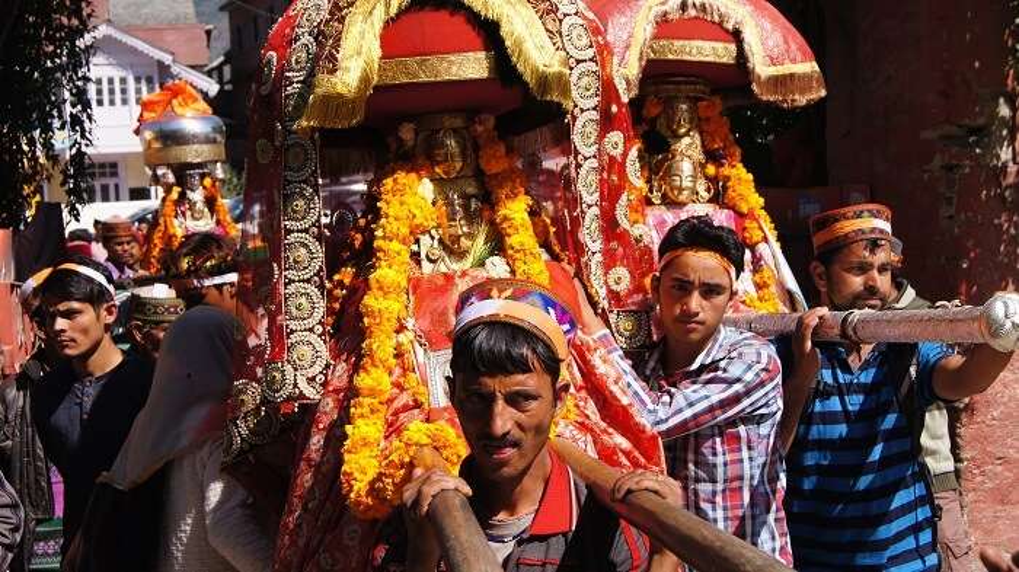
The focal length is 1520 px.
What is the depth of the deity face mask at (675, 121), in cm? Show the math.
Endpoints: (677, 98), (677, 137)
True size ≈ 16.9 cm
Size in pixels = 137 − 98 = 39 px
Distance = focal length × true size / size in pixels = 1520 × 16.9 / 39 = 658.7 cm
